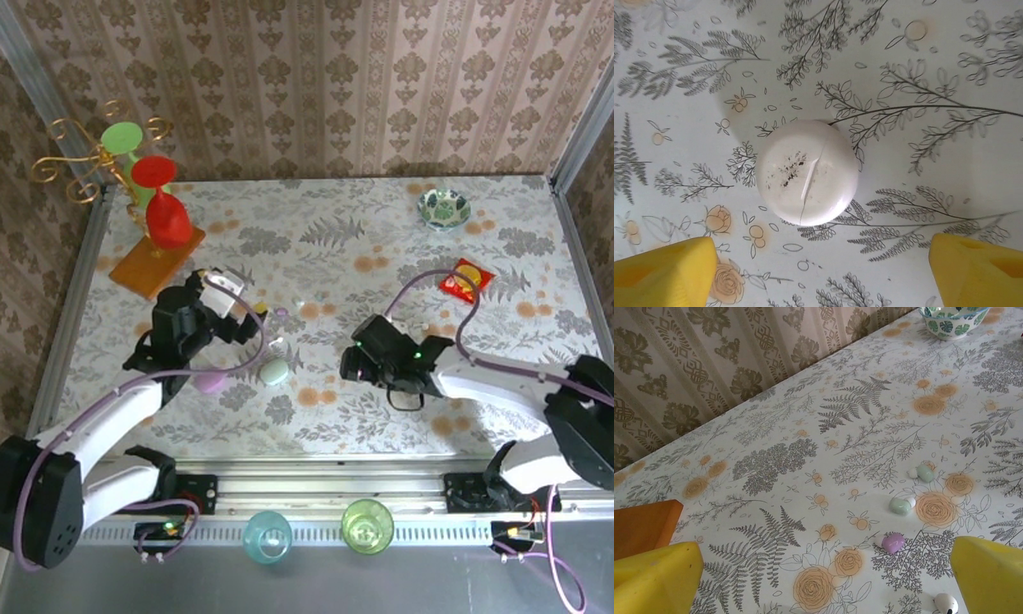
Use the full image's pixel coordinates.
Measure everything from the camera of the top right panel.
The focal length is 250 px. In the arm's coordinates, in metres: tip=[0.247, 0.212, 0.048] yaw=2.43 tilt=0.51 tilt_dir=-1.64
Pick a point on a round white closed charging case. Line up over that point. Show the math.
Round white closed charging case: at (807, 171)
Spot straight below the gripper: (844, 221)
Error right in the picture ≈ -0.010 m
Error up in the picture ≈ 0.027 m
Picture right, in the arm's axes = (cos(yaw), sin(yaw)) = (cos(2.43), sin(2.43)) = (-0.757, 0.653)
Picture up, in the arm's axes = (-sin(yaw), cos(yaw)) = (-0.653, -0.757)
Move = error right × picture right + error up × picture up = -0.010 × (-0.757, 0.653) + 0.027 × (-0.653, -0.757) = (-0.010, -0.027) m
Goal = tip + move = (0.247, 0.212) + (-0.010, -0.027) = (0.237, 0.185) m
Distance to move = √((-0.010)² + (-0.027)²) = 0.029 m
Lined up before the move (within 0.02 m)? 0.029 ≥ 0.02, so no
